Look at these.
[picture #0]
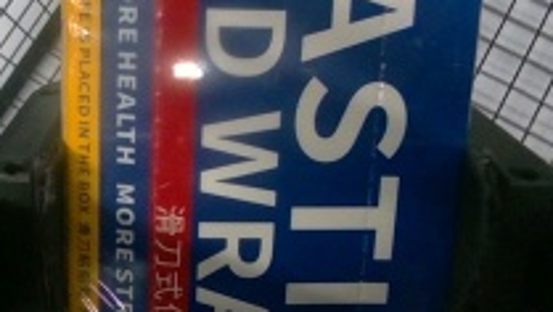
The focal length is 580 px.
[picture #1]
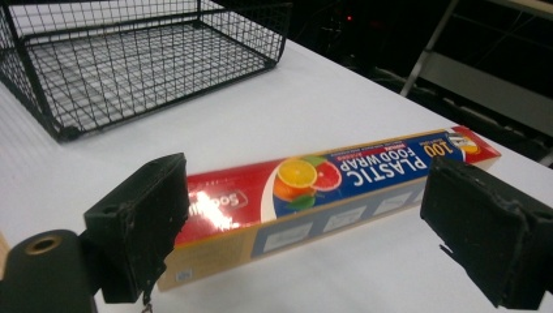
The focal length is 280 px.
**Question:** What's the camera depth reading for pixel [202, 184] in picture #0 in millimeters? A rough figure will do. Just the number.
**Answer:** 62

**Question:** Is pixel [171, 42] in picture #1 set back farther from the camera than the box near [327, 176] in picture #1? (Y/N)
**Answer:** Y

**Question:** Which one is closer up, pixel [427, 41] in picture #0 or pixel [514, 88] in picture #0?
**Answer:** pixel [427, 41] in picture #0

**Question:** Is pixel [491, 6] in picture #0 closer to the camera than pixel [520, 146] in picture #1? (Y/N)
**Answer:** Y

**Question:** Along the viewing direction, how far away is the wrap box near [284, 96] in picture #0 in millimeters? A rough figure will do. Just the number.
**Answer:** 61

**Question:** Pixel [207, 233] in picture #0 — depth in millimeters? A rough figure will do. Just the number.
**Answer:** 64

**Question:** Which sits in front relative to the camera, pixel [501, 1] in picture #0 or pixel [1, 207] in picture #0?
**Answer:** pixel [1, 207] in picture #0

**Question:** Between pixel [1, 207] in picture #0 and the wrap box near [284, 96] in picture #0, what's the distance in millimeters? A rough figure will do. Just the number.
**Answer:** 32

